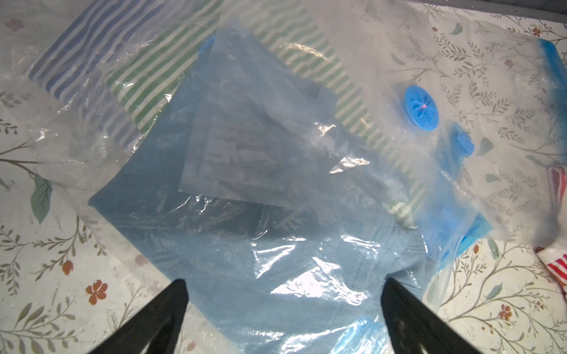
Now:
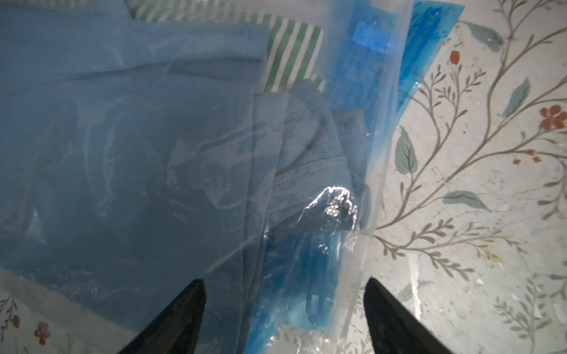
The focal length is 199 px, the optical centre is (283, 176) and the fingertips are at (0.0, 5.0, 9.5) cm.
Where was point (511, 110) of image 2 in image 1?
[490, 297]
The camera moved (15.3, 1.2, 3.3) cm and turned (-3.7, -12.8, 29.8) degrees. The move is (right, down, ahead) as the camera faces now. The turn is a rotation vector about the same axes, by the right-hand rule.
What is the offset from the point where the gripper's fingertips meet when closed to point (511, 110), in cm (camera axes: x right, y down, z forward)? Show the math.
In image 1: (490, 297)
Lens distortion: small
Corrected for the turn = (490, 297) rotated by (3.7, 12.8, -29.8) degrees = (654, 150)
Shift in x = 654 - 511 = 143 px
Pixels from centre = 654 - 283 = 371 px
Depth = (focal length * move right - pixels from centre * move ahead) / shift = (199 * 15.3 - 371 * 3.3) / 143 = (3044.7 - 1224.3) / 143 = 1820.4 / 143 = 12.7 cm
Right of the camera ~ 14.7 cm
Down from the camera ~ -4.0 cm
From the fingertips = (right, down, depth) - fingertips = (14.7, -4.0, 12.7) - (0.0, 5.0, 9.5) = (14.7, -9.0, 3.2) cm
Is that point where the fingertips would close? no
